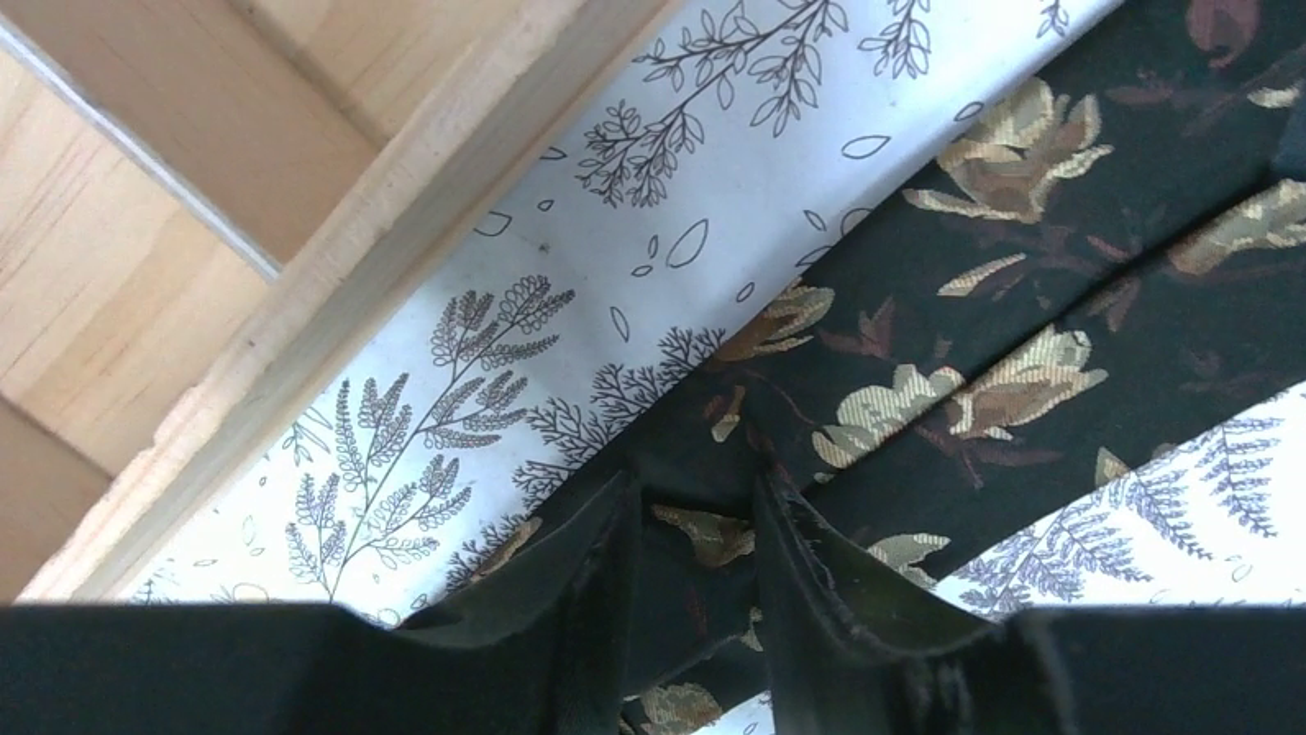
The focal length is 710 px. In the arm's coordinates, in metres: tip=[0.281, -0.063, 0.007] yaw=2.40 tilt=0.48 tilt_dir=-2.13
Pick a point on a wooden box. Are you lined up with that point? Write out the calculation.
Wooden box: pixel (263, 148)
Going straight down, the gripper lands at: (698, 489)
Error right in the picture ≈ -0.059 m
Error up in the picture ≈ 0.070 m
Picture right, in the arm's axes = (cos(yaw), sin(yaw)) = (cos(2.40), sin(2.40)) = (-0.737, 0.675)
Picture up, in the arm's axes = (-sin(yaw), cos(yaw)) = (-0.675, -0.737)
Move = error right × picture right + error up × picture up = -0.059 × (-0.737, 0.675) + 0.070 × (-0.675, -0.737) = (-0.004, -0.091) m
Target = tip + move = (0.281, -0.063) + (-0.004, -0.091) = (0.277, -0.154) m
Length of the move = √((-0.004)² + (-0.091)²) = 0.091 m
Lined up (within 0.02 m)? 0.091 ≥ 0.02, so no
